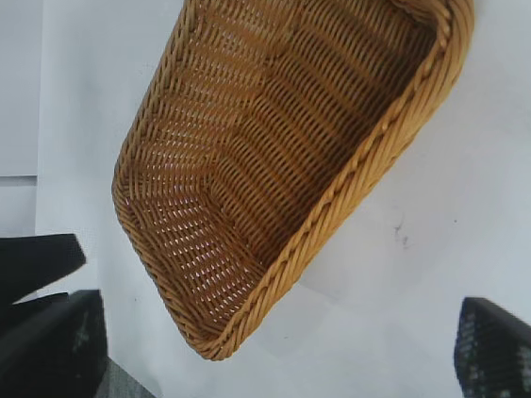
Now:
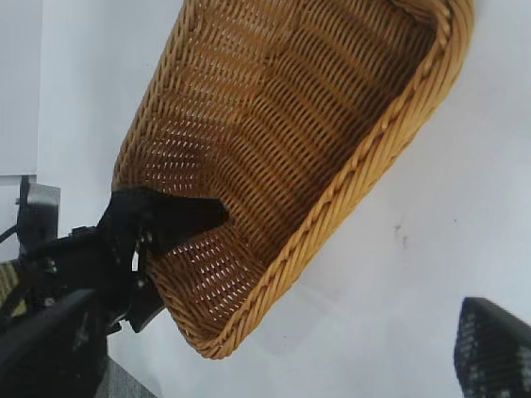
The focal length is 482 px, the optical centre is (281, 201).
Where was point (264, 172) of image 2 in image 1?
[264, 173]
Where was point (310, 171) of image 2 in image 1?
[311, 172]
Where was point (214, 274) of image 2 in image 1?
[214, 276]
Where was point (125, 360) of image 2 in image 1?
[126, 361]
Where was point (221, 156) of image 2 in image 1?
[221, 157]
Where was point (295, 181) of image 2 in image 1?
[295, 182]
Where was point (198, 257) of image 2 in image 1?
[198, 258]
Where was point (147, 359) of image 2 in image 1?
[147, 360]
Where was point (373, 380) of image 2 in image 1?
[373, 380]
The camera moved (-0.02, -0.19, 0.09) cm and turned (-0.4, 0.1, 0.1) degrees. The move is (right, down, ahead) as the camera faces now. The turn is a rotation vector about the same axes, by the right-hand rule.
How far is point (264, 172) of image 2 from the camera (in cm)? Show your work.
Same point in image 1: (264, 173)
Lens distortion: small
With the camera's turn undone = (264, 173) rotated by (0.4, -0.1, -0.1) degrees = (263, 170)
Disparity in y = 170 - 172 = -2 px, too small to triangulate
Depth ≈ 38.8 cm
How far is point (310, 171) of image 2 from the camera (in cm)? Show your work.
Same point in image 1: (311, 172)
Lens distortion: small
With the camera's turn undone = (311, 172) rotated by (0.4, -0.1, -0.1) degrees = (310, 169)
Disparity in y = 169 - 171 = -2 px, too small to triangulate
Depth ≈ 35.9 cm
